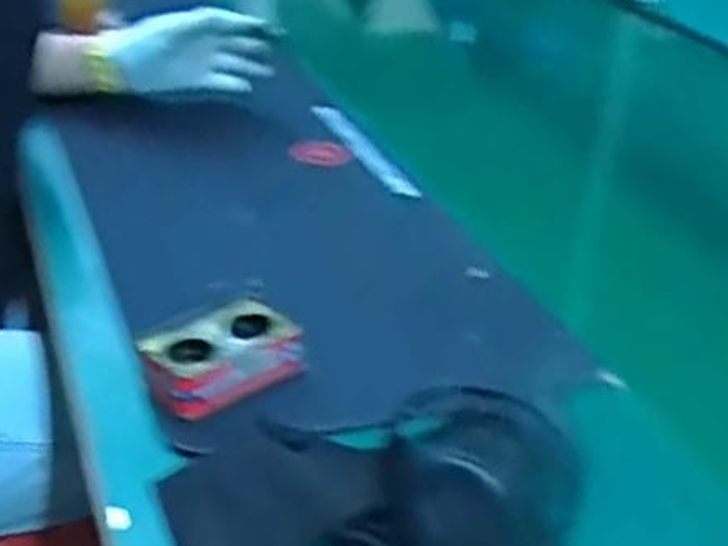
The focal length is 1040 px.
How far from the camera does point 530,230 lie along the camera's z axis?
173.7cm

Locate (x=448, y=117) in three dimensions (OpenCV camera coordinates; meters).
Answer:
(0.143, -0.268, 1.857)

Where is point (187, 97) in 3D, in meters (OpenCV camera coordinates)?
(-0.188, -0.186, 1.105)

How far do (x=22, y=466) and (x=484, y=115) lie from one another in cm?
119.1

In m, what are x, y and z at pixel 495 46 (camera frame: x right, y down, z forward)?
(0.219, -0.379, 1.825)

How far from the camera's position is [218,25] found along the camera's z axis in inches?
40.87

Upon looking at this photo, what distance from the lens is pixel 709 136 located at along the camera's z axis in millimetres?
1588

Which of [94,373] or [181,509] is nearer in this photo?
[181,509]

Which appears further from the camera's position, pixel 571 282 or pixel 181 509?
pixel 571 282

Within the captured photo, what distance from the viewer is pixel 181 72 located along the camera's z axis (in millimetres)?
1075

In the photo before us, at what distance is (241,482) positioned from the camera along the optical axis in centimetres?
55.4

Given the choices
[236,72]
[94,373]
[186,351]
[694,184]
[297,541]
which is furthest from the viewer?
[694,184]

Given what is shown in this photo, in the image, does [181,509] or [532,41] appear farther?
[532,41]

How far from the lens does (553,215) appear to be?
172.3cm

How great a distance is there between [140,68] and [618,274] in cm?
92.2

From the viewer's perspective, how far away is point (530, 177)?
1.751 meters

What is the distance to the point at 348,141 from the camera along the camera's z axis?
0.956 metres

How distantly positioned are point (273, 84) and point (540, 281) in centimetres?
76.1

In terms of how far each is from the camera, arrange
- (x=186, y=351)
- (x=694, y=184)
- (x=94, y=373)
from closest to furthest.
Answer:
(x=186, y=351) → (x=94, y=373) → (x=694, y=184)

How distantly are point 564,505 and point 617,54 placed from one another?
1.150 m

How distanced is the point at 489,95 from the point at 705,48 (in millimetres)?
415

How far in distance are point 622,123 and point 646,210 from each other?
0.140 meters

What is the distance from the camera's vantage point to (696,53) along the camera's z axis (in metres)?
1.530
